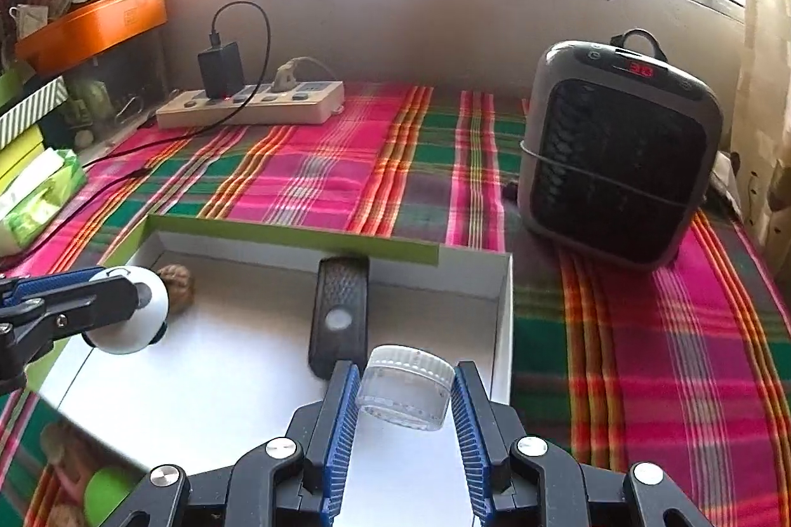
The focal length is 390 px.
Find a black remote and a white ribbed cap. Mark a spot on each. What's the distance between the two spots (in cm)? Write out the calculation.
Black remote: at (338, 337), depth ≈ 17.3 cm
White ribbed cap: at (412, 360), depth ≈ 10.6 cm
Difference across the image ≈ 3.2 cm
Depth difference = 17.3 − 10.6 = 6.7 cm
Distance = √(difference across the image² + depth difference²) = √(3.2² + 6.7²) = 7.4 cm
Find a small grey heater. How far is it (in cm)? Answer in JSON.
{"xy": [624, 131], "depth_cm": 17.4}
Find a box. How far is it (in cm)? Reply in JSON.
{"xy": [221, 386], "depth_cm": 17.8}
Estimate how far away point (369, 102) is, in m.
0.432
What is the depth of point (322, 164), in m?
0.326
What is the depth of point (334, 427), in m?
0.087
